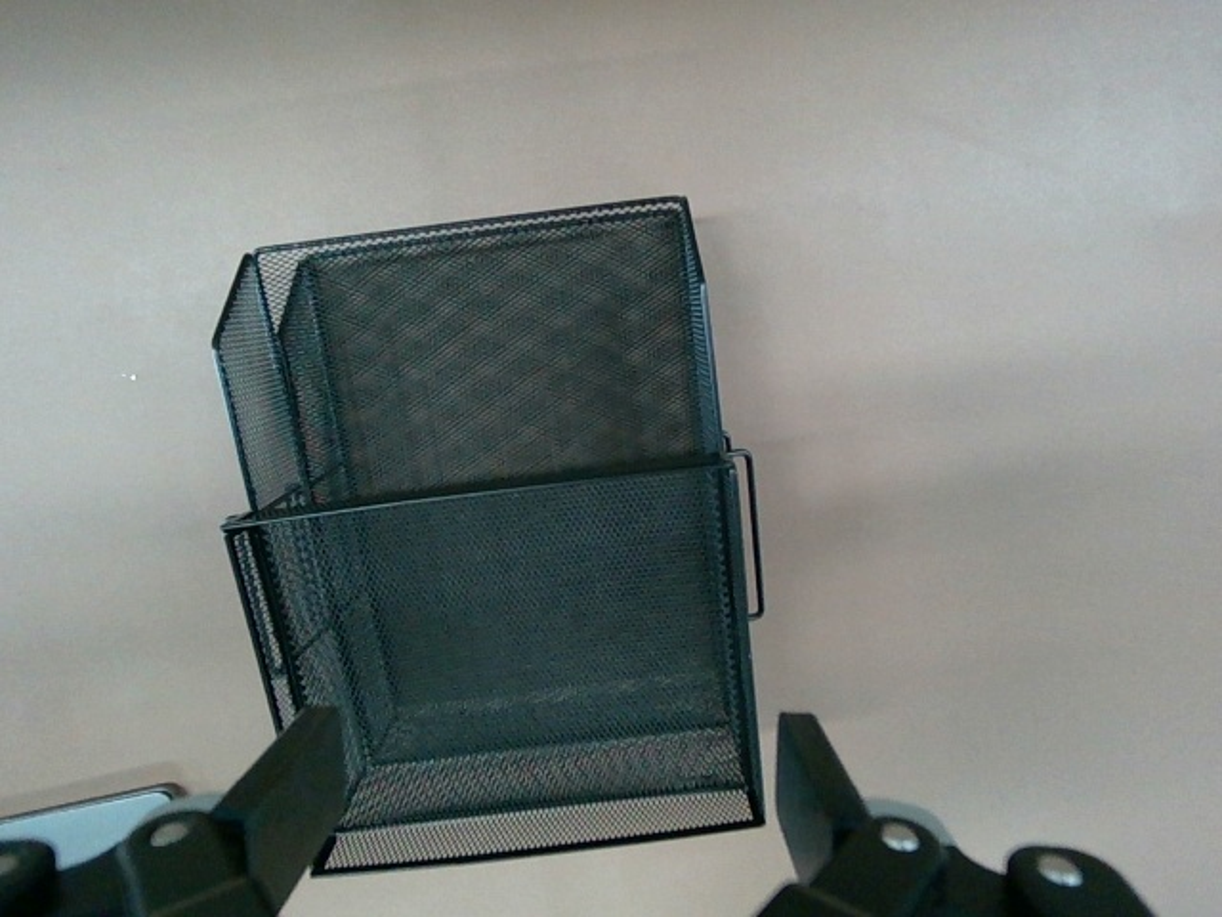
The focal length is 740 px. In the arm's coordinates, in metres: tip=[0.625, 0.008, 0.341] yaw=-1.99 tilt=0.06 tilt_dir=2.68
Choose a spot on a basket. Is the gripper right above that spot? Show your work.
Basket: pixel (489, 558)
Spot straight below the gripper: (595, 462)
Gap right in the picture ≈ -0.075 m
Gap up in the picture ≈ -0.065 m
Picture right, in the arm's axes = (cos(yaw), sin(yaw)) = (cos(-1.99), sin(-1.99)) = (-0.407, -0.913)
Picture up, in the arm's axes = (-sin(yaw), cos(yaw)) = (0.913, -0.407)
Move = gap right × picture right + gap up × picture up = -0.075 × (-0.407, -0.913) + (-0.065) × (0.913, -0.407) = (-0.029, 0.095) m
Target = tip + move = (0.625, 0.008) + (-0.029, 0.095) = (0.596, 0.103) m
Length of the move = √((-0.029)² + 0.095²) = 0.099 m
Lined up (within 0.02 m)? 0.099 ≥ 0.02, so no
